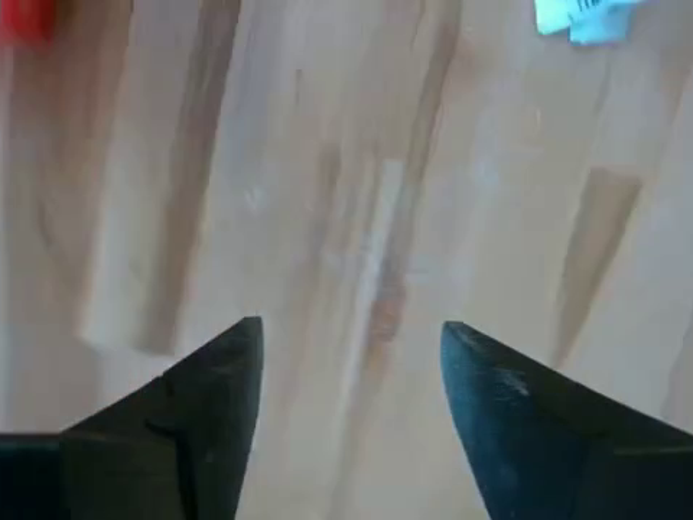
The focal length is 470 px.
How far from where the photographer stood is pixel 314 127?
0.700 feet

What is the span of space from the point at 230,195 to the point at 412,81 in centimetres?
9.9

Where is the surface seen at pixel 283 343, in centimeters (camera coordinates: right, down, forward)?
(-3.1, 4.0, 22.5)

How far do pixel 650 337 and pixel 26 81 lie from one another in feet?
1.084

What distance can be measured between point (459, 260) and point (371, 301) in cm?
4.8

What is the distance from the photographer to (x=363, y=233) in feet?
0.737

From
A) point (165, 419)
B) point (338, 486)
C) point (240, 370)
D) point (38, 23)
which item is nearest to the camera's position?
point (165, 419)

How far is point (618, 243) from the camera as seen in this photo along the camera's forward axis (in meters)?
0.250

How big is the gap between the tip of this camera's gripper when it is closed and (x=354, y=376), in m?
0.130

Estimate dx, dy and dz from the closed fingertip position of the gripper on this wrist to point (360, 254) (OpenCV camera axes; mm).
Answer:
(3, -22, 116)

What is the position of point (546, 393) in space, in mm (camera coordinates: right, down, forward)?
(30, 20, 73)

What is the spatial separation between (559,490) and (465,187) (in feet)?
0.587

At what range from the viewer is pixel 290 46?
0.206m

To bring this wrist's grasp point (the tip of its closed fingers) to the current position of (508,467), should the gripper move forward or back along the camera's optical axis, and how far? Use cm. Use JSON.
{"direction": "back", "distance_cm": 3.1}

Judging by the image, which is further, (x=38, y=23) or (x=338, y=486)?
(x=338, y=486)

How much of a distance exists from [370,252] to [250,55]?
0.341 ft

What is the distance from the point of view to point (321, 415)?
234 millimetres

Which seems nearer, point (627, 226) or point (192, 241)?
point (192, 241)

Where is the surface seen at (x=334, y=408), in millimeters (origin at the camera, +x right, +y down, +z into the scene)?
(-7, 75, 235)

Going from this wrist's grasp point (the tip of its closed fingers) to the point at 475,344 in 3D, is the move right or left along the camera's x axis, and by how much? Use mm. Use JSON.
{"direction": "right", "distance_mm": 22}

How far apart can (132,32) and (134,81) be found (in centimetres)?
2.0

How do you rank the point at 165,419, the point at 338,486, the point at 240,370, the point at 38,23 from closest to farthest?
1. the point at 165,419
2. the point at 240,370
3. the point at 38,23
4. the point at 338,486

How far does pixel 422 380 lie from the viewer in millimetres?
242

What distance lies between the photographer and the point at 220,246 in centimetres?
21.3

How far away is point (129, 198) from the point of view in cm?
20.3

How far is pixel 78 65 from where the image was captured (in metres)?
0.192

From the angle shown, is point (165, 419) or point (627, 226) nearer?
point (165, 419)
